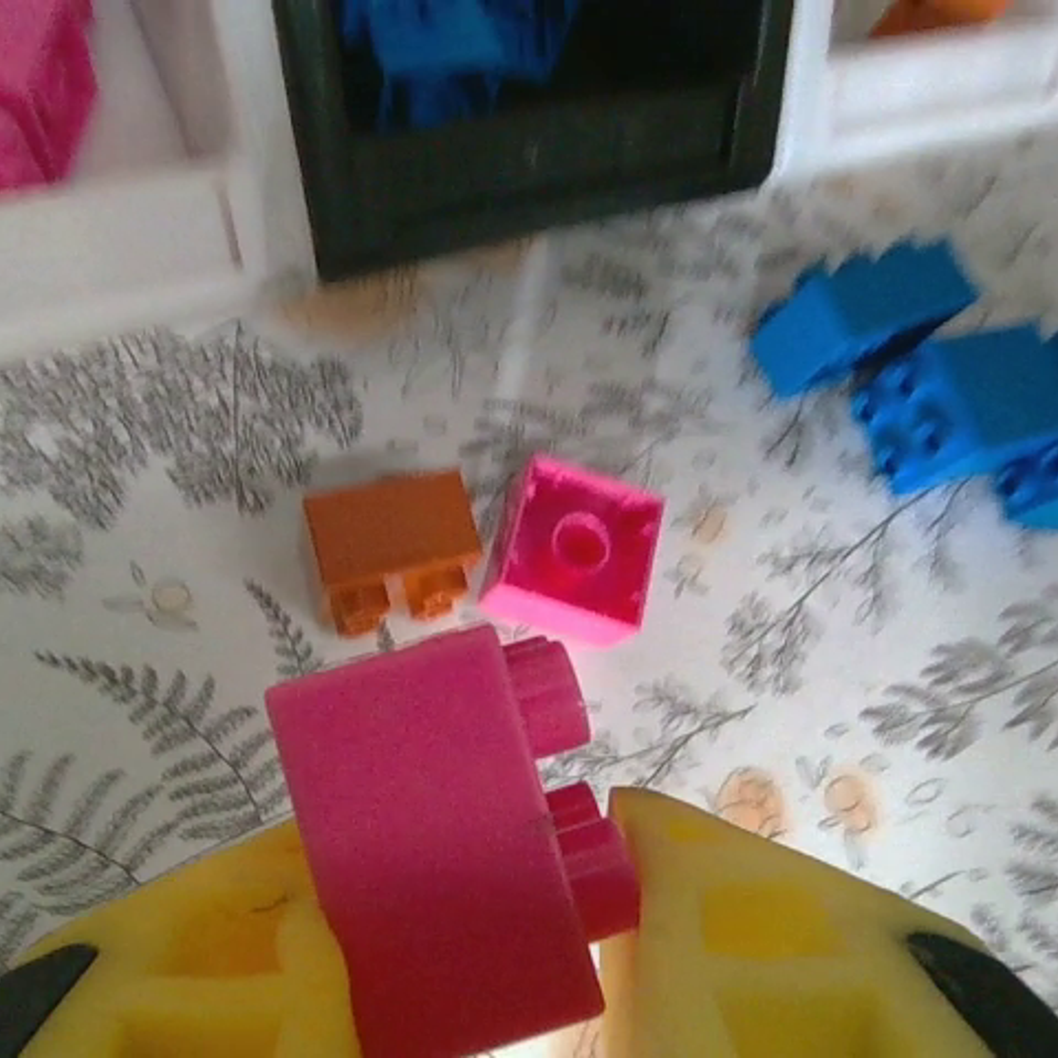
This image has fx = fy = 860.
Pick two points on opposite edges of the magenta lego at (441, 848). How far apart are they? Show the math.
Actual size ~ 2.7 cm
Edges: (316, 885), (595, 804)
Size in pixels = sqrt((595 - 316)**2 + (885 - 804)**2) = 291 px
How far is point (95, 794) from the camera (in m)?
0.166
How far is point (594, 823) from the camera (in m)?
0.079
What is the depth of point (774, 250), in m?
0.251
